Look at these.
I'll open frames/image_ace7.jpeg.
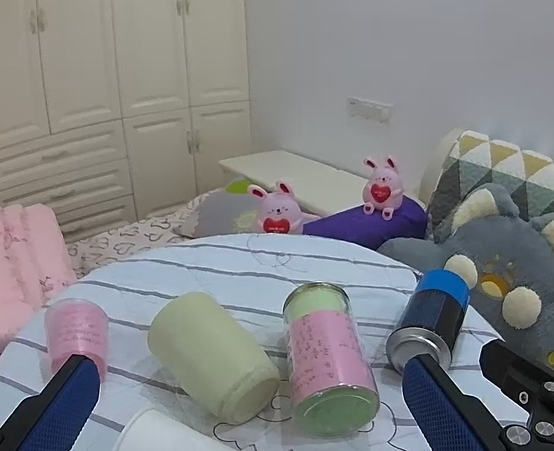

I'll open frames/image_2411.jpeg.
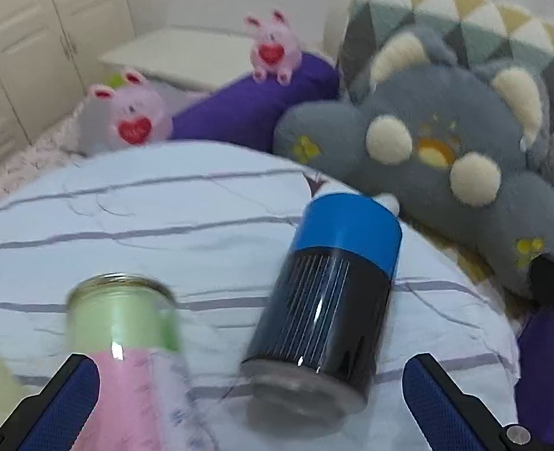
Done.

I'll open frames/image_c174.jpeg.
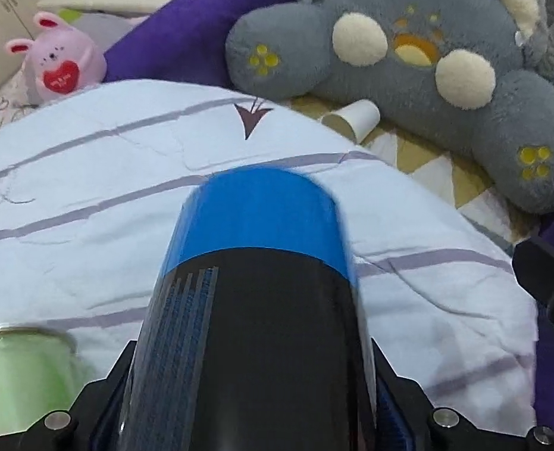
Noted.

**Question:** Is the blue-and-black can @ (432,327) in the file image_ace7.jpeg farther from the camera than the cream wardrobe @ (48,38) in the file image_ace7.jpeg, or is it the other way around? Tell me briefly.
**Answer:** It would be the cream wardrobe.

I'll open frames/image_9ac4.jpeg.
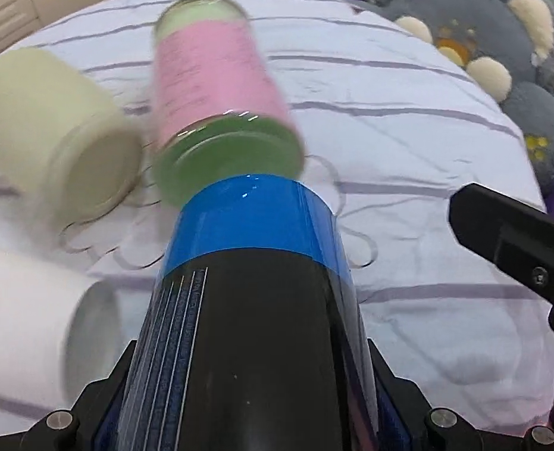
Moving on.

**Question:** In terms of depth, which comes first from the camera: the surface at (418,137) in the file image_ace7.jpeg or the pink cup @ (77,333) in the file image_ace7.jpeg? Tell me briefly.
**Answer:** Going with the pink cup @ (77,333) in the file image_ace7.jpeg.

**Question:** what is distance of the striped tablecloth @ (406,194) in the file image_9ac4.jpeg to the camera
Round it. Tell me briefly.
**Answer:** The depth is 19 cm.

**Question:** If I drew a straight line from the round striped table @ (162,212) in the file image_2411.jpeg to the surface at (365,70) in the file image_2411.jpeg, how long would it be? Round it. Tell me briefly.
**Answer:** Straight line: 63 cm.

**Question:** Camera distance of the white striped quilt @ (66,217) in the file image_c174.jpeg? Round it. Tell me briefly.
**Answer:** The white striped quilt @ (66,217) in the file image_c174.jpeg sits about 20 cm away.

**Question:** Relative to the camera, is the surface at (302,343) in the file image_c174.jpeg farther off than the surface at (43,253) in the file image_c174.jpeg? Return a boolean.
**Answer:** false

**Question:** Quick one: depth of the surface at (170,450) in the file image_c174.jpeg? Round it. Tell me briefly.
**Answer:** It's about 6 cm away.

